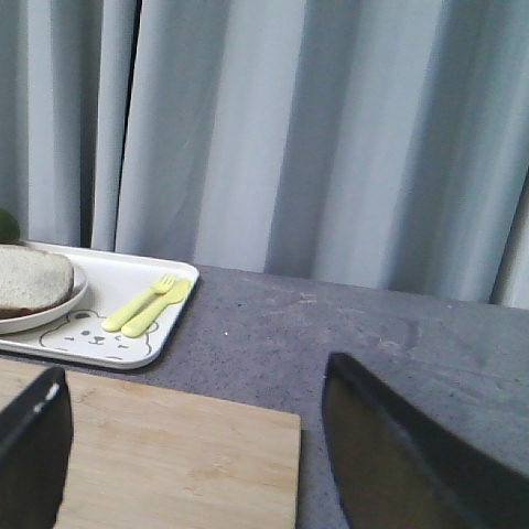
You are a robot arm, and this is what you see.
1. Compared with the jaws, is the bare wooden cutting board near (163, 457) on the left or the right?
left
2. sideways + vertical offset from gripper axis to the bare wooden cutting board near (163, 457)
left: 2.4 centimetres; down: 20.3 centimetres
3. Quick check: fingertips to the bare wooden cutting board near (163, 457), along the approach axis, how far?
about 21.4 centimetres
